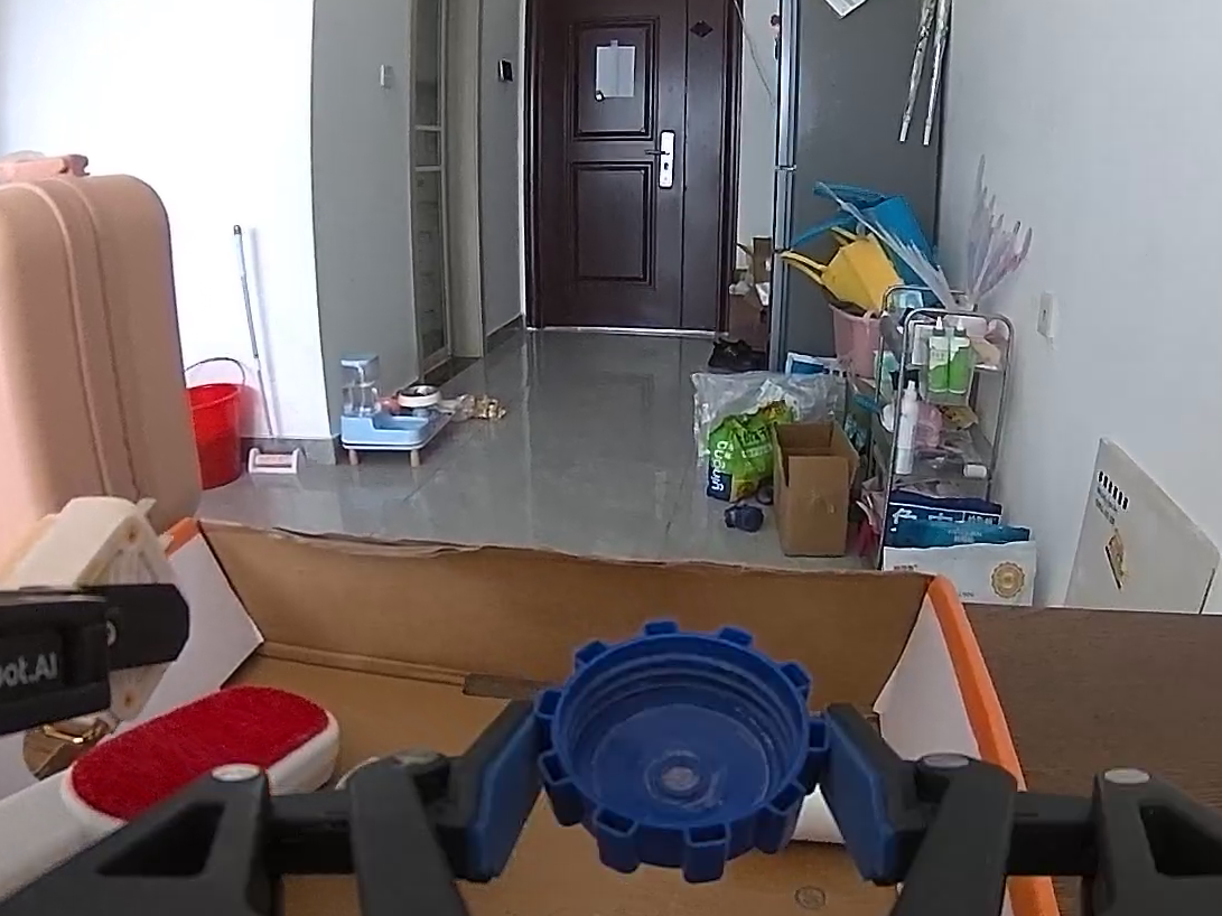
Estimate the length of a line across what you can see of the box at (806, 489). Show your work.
Real size ≈ 19.2 cm
Opposite edges: (775, 489), (851, 489)
Size in the image = 851 - 775 = 76 px
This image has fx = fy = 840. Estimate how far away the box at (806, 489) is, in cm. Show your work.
Depth = focal length · real size / size in the image = 840 · 19.2 / 76 = 212.2 cm
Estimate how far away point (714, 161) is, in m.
4.127
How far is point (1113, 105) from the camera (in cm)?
112.6
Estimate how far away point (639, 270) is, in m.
4.413
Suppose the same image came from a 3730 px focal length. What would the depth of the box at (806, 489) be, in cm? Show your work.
Depth = focal length · real size / size in the image = 3730 · 19.2 / 76 = 942.3 cm
